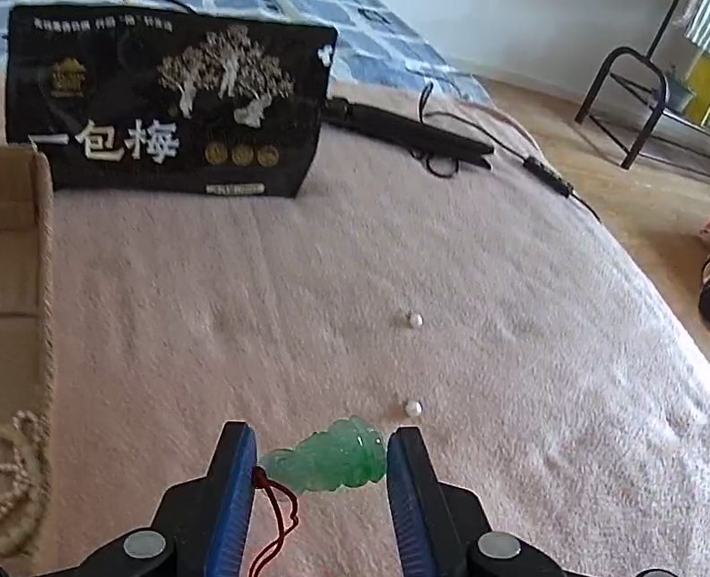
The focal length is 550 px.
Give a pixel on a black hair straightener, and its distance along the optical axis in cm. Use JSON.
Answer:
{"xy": [405, 133], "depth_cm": 56.2}

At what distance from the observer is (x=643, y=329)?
18.48 inches

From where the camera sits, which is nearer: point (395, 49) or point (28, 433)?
point (28, 433)

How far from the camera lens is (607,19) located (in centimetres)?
191.1

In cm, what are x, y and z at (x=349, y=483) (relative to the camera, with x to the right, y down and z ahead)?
(-0.1, 4.4, 11.9)

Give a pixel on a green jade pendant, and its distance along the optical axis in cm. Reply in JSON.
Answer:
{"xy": [330, 467], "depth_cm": 11.8}

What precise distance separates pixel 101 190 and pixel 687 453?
0.504 m

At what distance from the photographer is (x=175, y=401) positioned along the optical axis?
0.277m

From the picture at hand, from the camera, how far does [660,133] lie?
87.70 inches

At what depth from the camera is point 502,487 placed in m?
0.304

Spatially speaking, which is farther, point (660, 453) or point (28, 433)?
point (660, 453)

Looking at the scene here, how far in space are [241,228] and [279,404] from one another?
0.153m

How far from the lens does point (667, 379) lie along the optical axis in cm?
43.2

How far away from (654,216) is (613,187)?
0.539 feet

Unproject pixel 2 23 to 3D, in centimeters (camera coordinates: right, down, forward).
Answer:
(-48.0, -37.4, 58.1)

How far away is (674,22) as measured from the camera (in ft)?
5.129

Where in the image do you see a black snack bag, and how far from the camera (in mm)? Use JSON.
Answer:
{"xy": [165, 110], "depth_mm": 361}

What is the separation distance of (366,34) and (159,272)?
2.445 ft

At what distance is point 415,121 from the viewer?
0.566 m

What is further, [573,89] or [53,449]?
[573,89]
